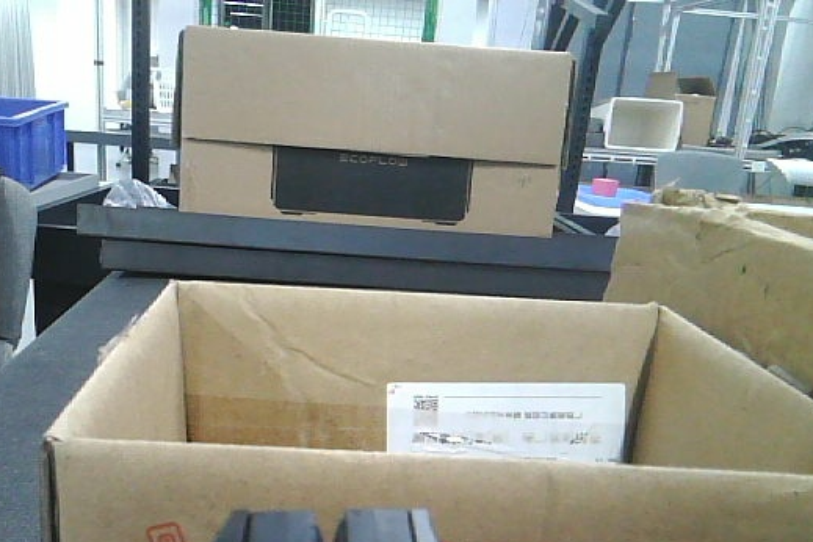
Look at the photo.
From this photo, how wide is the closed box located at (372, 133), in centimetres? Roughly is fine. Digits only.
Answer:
21
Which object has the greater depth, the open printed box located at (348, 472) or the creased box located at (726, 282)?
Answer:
creased box
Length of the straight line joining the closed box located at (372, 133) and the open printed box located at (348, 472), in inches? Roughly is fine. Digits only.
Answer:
30
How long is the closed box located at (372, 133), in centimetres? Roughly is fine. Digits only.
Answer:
47
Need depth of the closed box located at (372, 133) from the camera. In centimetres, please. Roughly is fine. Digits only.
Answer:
92
